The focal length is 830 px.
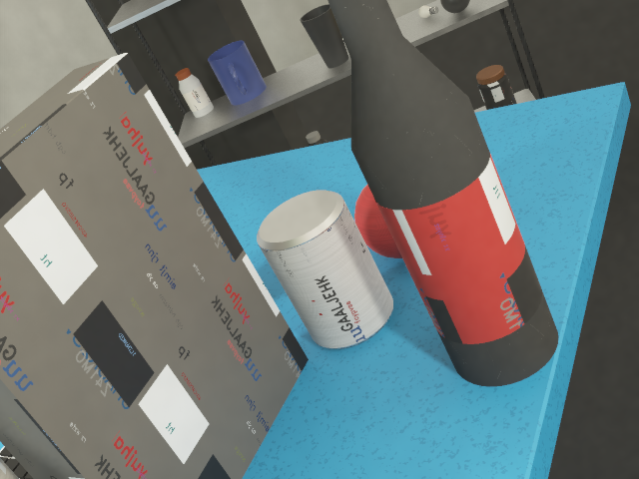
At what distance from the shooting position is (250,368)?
606 mm

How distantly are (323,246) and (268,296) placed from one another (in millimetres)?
62

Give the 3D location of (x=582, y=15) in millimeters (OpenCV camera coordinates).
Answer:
(852, -726, 2684)

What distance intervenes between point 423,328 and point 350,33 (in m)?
0.266

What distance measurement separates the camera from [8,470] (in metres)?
0.526

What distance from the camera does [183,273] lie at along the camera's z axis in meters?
0.558

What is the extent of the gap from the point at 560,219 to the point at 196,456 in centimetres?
34.6

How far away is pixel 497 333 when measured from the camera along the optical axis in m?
0.529

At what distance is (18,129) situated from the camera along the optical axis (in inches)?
19.26

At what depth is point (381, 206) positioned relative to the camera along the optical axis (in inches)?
19.84

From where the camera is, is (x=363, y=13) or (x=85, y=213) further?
(x=85, y=213)

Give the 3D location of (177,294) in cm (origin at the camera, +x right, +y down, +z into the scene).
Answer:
(-9.5, 3.7, 55.1)

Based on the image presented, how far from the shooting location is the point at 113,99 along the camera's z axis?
0.521 metres

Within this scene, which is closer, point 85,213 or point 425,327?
point 85,213

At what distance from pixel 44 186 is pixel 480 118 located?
53.7 centimetres

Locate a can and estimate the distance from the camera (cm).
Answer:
(325, 268), 61.6 cm

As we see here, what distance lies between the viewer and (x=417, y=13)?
1687 millimetres

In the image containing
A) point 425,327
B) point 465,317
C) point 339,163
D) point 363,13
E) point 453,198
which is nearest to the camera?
point 363,13
